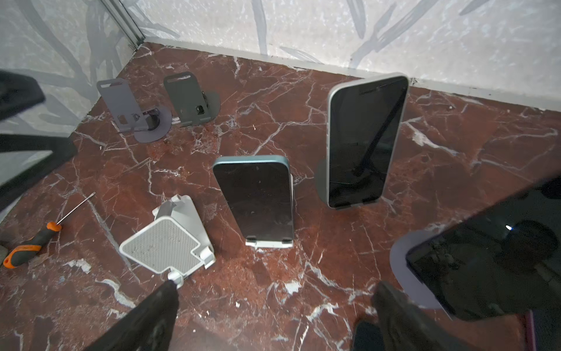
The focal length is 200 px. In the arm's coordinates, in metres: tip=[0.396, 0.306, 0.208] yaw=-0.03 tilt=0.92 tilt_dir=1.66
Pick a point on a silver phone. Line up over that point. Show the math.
Silver phone: pixel (364, 140)
Going straight down, the gripper lands at: (297, 283)
Error right in the picture ≈ 0.080 m
Error up in the picture ≈ 0.123 m
Picture right, in the arm's axes = (cos(yaw), sin(yaw)) = (cos(-0.03), sin(-0.03)) = (1.000, -0.030)
Picture up, in the arm's axes = (-sin(yaw), cos(yaw)) = (0.030, 1.000)
Move = error right × picture right + error up × picture up = 0.080 × (1.000, -0.030) + 0.123 × (0.030, 1.000) = (0.084, 0.121) m
New position = tip + move = (0.396, 0.306) + (0.084, 0.121) = (0.480, 0.427) m
Distance to move = √(0.084² + 0.121²) = 0.147 m
Lined up before moving (within 0.02 m)? 0.147 ≥ 0.02, so no
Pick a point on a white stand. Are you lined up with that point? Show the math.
White stand: pixel (268, 243)
Going straight down, the gripper lands at: (297, 283)
Error right in the picture ≈ -0.037 m
Error up in the picture ≈ 0.047 m
Picture right, in the arm's axes = (cos(yaw), sin(yaw)) = (cos(-0.03), sin(-0.03)) = (1.000, -0.030)
Picture up, in the arm's axes = (-sin(yaw), cos(yaw)) = (0.030, 1.000)
Move = error right × picture right + error up × picture up = -0.037 × (1.000, -0.030) + 0.047 × (0.030, 1.000) = (-0.036, 0.048) m
New position = tip + move = (0.396, 0.306) + (-0.036, 0.048) = (0.360, 0.354) m
Distance to move = √((-0.036)² + 0.048²) = 0.060 m
Lined up (within 0.02 m)? 0.060 ≥ 0.02, so no
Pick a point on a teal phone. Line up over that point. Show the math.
Teal phone: pixel (257, 200)
Going straight down, the gripper lands at: (297, 283)
Error right in the picture ≈ -0.032 m
Error up in the picture ≈ 0.073 m
Picture right, in the arm's axes = (cos(yaw), sin(yaw)) = (cos(-0.03), sin(-0.03)) = (1.000, -0.030)
Picture up, in the arm's axes = (-sin(yaw), cos(yaw)) = (0.030, 1.000)
Move = error right × picture right + error up × picture up = -0.032 × (1.000, -0.030) + 0.073 × (0.030, 1.000) = (-0.030, 0.074) m
New position = tip + move = (0.396, 0.306) + (-0.030, 0.074) = (0.366, 0.380) m
Distance to move = √((-0.030)² + 0.074²) = 0.080 m
Lined up before moving (within 0.02 m)? 0.080 ≥ 0.02, so no
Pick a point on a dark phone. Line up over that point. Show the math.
Dark phone: pixel (491, 252)
Going straight down, the gripper lands at: (297, 283)
Error right in the picture ≈ 0.166 m
Error up in the picture ≈ 0.024 m
Picture right, in the arm's axes = (cos(yaw), sin(yaw)) = (cos(-0.03), sin(-0.03)) = (1.000, -0.030)
Picture up, in the arm's axes = (-sin(yaw), cos(yaw)) = (0.030, 1.000)
Move = error right × picture right + error up × picture up = 0.166 × (1.000, -0.030) + 0.024 × (0.030, 1.000) = (0.167, 0.019) m
New position = tip + move = (0.396, 0.306) + (0.167, 0.019) = (0.563, 0.325) m
Distance to move = √(0.167² + 0.019²) = 0.168 m
Lined up before moving (within 0.02 m)? 0.168 ≥ 0.02, so no
